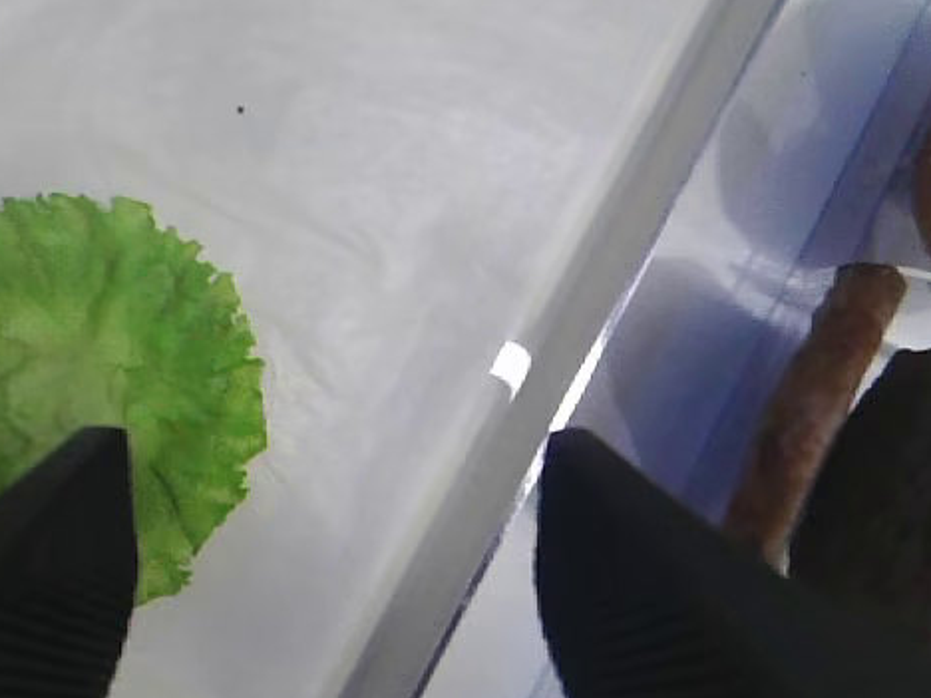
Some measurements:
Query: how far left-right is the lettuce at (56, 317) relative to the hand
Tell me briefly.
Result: Estimate: 7.8 cm left.
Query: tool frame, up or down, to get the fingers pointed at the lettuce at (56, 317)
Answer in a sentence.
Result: It's down.
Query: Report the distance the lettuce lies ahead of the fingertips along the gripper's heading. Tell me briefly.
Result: Approx. 14.2 cm.
